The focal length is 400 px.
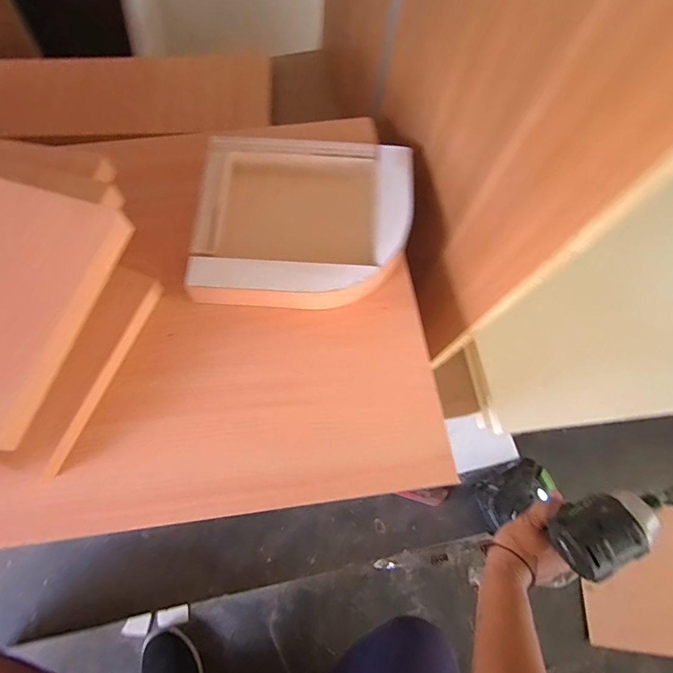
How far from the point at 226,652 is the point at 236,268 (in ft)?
2.603

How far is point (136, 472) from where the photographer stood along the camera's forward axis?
28.3 centimetres

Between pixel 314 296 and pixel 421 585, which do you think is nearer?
pixel 314 296

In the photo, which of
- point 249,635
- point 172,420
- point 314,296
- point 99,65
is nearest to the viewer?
point 172,420

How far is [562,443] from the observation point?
2.246ft

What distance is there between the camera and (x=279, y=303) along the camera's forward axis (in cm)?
32.0

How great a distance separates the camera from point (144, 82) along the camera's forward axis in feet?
1.905

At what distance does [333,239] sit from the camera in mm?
373

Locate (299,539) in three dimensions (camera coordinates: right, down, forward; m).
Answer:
(-0.060, 0.316, 0.629)

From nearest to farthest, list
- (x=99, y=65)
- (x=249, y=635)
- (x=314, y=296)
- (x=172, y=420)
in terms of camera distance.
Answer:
(x=172, y=420)
(x=314, y=296)
(x=99, y=65)
(x=249, y=635)

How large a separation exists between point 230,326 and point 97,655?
2.646 feet

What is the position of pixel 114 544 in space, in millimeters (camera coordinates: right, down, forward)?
(-340, 317, 598)

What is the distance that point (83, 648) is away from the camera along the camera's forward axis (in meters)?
0.721

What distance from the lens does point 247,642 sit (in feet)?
2.500

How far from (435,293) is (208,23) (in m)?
0.809

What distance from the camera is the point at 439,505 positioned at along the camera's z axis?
0.654 m

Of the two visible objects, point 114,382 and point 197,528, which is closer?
point 114,382

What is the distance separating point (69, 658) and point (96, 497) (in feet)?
2.329

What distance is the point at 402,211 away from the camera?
13.00 inches

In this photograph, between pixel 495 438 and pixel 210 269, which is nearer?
pixel 210 269

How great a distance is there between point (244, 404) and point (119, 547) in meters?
0.476

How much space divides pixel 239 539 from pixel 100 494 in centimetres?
40.0

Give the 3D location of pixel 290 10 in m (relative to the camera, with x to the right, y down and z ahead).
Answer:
(-0.097, -0.686, 0.801)
